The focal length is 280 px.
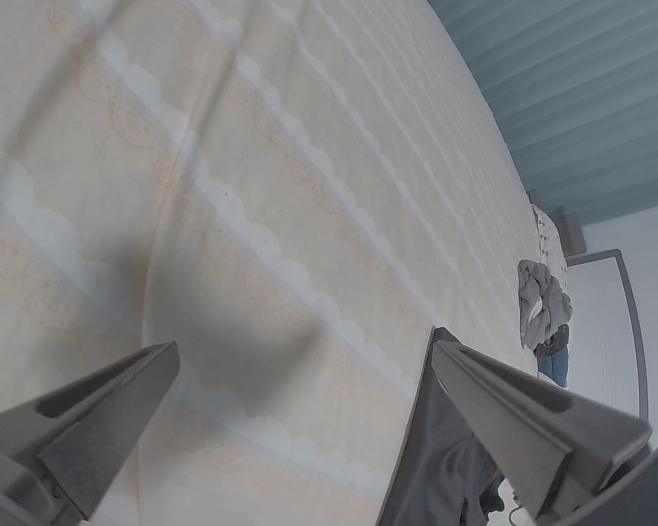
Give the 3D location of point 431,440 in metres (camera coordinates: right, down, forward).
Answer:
(0.090, 0.155, 0.219)

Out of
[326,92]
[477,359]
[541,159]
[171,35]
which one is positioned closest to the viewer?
[477,359]

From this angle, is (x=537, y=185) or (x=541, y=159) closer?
(x=541, y=159)

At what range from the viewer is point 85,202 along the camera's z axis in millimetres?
83

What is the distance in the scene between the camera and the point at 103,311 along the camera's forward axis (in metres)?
0.09

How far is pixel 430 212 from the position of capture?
29.5 cm

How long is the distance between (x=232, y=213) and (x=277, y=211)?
0.03 meters

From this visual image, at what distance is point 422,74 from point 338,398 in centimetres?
47.7

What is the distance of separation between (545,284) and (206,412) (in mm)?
800

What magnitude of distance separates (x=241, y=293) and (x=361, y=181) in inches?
5.23

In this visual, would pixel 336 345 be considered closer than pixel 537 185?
Yes

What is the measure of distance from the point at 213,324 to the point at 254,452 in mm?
69

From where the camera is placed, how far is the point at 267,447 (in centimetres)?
13.0

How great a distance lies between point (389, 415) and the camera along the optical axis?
202 millimetres

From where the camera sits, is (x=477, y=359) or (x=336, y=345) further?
(x=336, y=345)

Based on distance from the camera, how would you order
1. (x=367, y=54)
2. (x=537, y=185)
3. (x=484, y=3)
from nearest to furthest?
(x=367, y=54)
(x=484, y=3)
(x=537, y=185)

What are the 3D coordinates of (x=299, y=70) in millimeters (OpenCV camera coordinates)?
(-20, -146, 179)

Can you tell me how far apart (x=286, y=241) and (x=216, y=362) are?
0.07m

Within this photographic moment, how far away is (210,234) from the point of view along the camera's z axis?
0.12 m

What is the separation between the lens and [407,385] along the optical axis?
0.22 m

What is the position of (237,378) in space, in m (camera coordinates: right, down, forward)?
(-0.042, 0.056, 0.125)

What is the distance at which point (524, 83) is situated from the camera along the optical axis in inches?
41.91

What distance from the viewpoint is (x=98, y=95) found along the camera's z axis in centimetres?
8.4
